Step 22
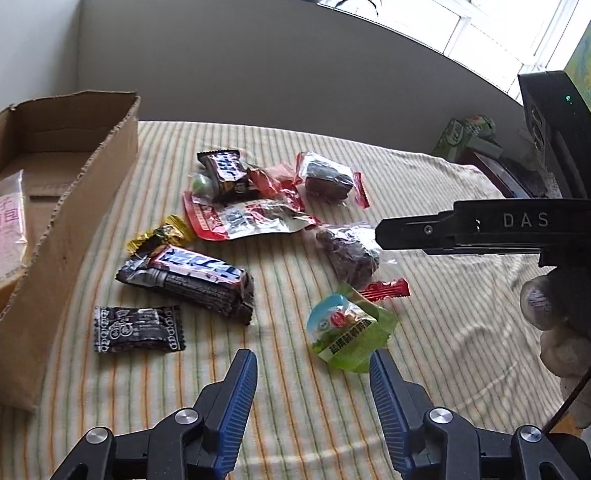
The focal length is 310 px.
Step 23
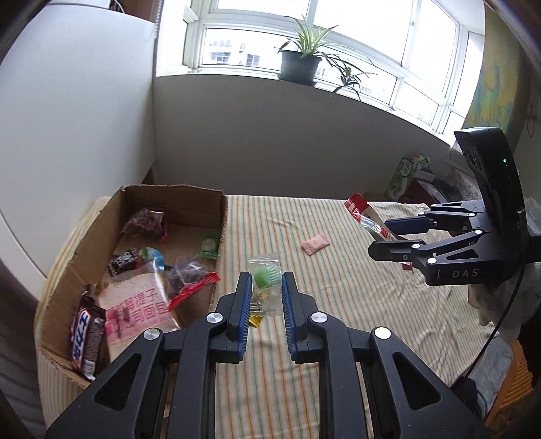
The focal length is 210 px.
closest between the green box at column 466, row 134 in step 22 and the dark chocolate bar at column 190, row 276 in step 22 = dark chocolate bar
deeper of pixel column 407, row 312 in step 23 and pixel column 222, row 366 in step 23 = pixel column 407, row 312 in step 23
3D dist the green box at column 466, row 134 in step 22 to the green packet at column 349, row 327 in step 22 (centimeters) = 94.6
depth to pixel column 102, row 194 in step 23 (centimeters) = 33.9
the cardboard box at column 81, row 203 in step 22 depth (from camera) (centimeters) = 15.4
